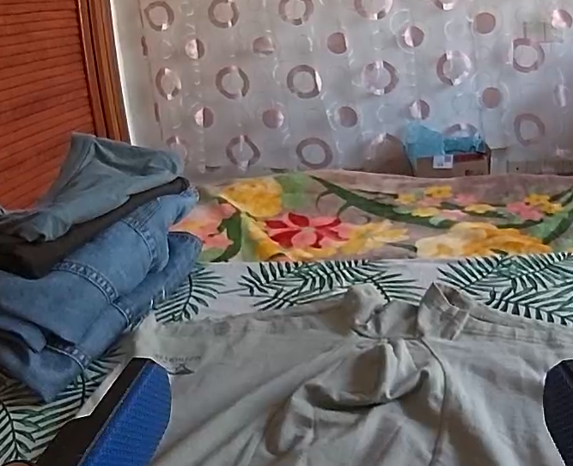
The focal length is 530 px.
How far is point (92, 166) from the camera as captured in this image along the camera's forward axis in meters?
0.466

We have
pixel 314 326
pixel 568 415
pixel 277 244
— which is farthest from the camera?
pixel 277 244

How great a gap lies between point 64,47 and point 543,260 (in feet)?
4.291

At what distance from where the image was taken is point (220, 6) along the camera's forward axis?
2.108m

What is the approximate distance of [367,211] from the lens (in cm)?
133.9

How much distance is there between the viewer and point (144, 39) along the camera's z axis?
224.3cm

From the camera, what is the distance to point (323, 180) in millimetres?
1516

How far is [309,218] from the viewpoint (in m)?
1.327

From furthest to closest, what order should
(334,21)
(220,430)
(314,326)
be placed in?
(334,21), (314,326), (220,430)

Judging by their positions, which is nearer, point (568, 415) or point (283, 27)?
point (568, 415)

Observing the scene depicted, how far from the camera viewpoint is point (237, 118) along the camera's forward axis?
2.258 meters

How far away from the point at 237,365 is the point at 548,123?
76.76 inches

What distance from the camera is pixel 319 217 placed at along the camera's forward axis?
1336 mm

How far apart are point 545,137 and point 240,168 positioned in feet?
4.254

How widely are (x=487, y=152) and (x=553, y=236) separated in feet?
3.106

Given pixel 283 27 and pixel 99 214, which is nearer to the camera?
pixel 99 214

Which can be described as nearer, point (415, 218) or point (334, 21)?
point (415, 218)

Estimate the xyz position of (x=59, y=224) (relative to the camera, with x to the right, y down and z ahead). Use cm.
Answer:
(-18.3, -0.6, 40.0)

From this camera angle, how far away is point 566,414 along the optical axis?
0.092 metres

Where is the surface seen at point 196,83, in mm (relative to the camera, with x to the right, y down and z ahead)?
(-406, -648, 2256)

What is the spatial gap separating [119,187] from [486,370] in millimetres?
350

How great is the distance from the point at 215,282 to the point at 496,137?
5.950ft

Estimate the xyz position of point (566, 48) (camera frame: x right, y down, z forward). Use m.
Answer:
(1.066, -0.722, 1.766)
